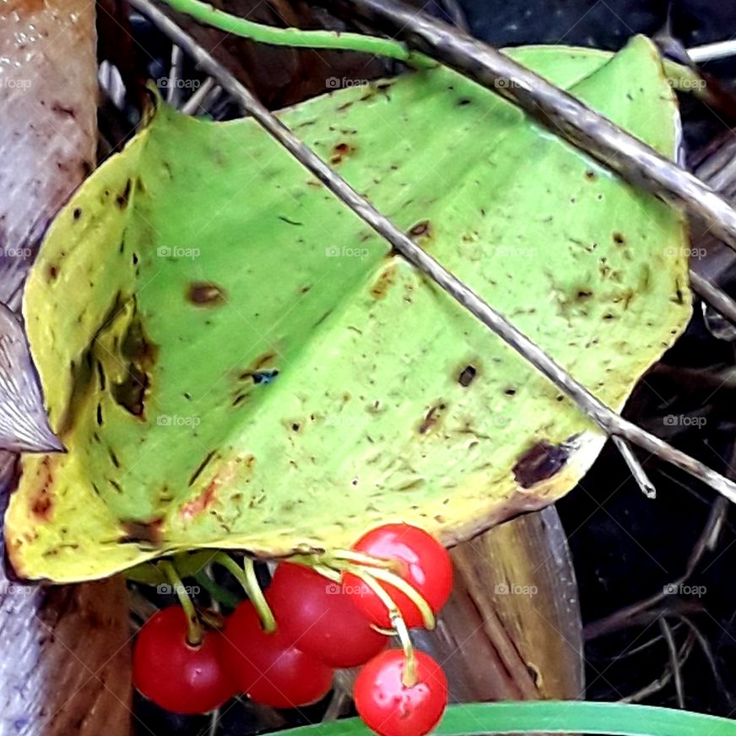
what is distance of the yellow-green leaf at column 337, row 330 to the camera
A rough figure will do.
roughly 5 inches
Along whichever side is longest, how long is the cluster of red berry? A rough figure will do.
roughly 1 inch
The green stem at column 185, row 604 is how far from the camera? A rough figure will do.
roughly 5 inches
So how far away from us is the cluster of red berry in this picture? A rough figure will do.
roughly 5 inches
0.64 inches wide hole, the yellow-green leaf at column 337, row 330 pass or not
no
